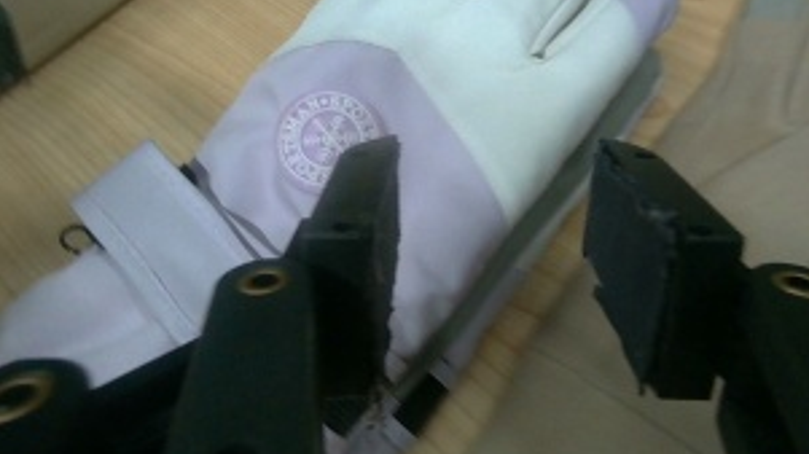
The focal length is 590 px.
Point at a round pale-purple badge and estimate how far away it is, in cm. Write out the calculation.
Position in the image: (329, 122)
Edges: (283, 166), (358, 101)
Size in the image = √((358 − 283)² + (166 − 101)²) = 99 px
Actual size ≈ 2.6 cm
Distance from the camera = focal length × actual size ÷ size in the image = 590 × 2.6 ÷ 99 = 15.5 cm
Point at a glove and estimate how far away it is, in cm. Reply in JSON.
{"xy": [471, 41], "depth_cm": 16.6}
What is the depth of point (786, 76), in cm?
20.8
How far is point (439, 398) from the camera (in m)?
0.177
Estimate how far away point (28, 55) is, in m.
0.293
